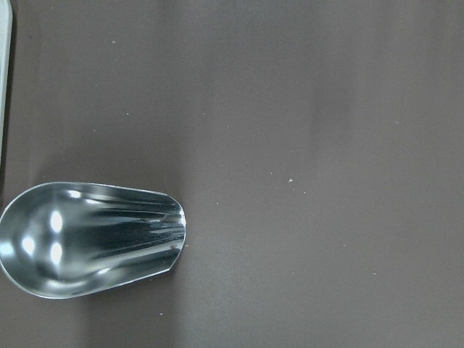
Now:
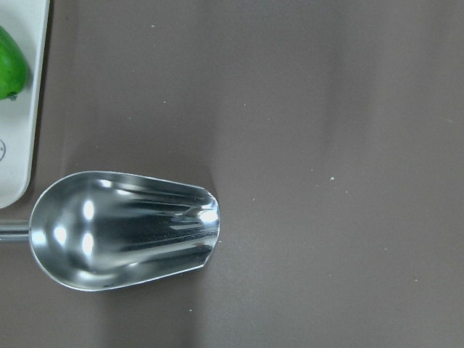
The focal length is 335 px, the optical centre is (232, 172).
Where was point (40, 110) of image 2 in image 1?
[7, 125]
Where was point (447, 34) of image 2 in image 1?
[390, 43]
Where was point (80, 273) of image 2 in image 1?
[49, 282]
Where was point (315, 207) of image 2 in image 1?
[276, 209]
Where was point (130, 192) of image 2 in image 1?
[97, 201]
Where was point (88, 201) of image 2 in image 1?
[56, 211]
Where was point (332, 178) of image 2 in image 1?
[290, 180]
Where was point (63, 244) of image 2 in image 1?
[31, 255]
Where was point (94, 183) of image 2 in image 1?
[61, 193]
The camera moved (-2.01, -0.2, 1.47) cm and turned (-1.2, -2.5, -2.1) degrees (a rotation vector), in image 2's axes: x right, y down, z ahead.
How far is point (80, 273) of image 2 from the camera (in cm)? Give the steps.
In image 1: (49, 282)
Lens distortion: small
Without the rotation = (49, 282) rotated by (1.2, 2.5, 2.1) degrees = (65, 266)
Disparity in x = 65 − 80 = -15 px
Pixels from centre = 65 − 232 = -167 px
Depth = (focal length × move right − pixels from centre × move ahead) ÷ disparity = (335 × (-2.01) − (-167) × 1.47) ÷ (-15) = (-673.35 − (-245.49)) ÷ (-15) = -427.86 ÷ (-15) = 28.5 cm
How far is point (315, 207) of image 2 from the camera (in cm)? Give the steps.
In image 1: (276, 209)
Lens distortion: small
Without the rotation = (276, 209) rotated by (1.2, 2.5, 2.1) degrees = (290, 204)
Disparity in x = 290 − 315 = -25 px
Pixels from centre = 290 − 232 = 58 px
Depth = (focal length × move right − pixels from centre × move ahead) ÷ disparity = (335 × (-2.01) − 58 × 1.47) ÷ (-25) = (-673.35 − 85.26) ÷ (-25) = -758.61 ÷ (-25) = 30.3 cm
